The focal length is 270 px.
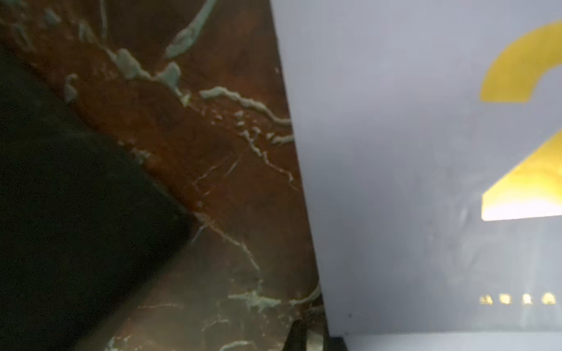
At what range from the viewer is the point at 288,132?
0.08 meters

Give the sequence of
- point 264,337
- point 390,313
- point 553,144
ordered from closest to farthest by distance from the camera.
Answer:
point 553,144 < point 390,313 < point 264,337

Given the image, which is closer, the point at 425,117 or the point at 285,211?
the point at 425,117

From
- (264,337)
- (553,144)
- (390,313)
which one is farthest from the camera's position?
(264,337)

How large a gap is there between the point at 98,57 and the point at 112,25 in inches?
0.42

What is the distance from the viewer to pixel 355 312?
80 mm

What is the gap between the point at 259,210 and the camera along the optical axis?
9.0cm

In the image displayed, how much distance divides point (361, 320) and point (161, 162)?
0.08 m

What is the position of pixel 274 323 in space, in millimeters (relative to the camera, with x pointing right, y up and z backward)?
(-2, -51, -101)

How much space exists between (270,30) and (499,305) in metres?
0.09

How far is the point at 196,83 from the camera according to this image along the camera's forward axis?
84 mm

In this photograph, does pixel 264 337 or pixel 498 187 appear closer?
pixel 498 187

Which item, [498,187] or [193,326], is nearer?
[498,187]

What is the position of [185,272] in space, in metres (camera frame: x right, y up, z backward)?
(-0.034, -0.033, -0.106)

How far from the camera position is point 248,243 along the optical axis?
0.311 feet

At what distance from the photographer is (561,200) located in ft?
0.18

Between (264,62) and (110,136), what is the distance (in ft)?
0.19

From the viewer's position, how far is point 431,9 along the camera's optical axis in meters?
0.05

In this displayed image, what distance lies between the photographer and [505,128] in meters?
0.05

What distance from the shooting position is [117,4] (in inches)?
3.33

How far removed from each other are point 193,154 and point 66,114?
0.04 meters

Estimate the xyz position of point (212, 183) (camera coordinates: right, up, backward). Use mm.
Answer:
(-22, -2, -92)

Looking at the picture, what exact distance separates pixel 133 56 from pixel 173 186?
1.53 inches
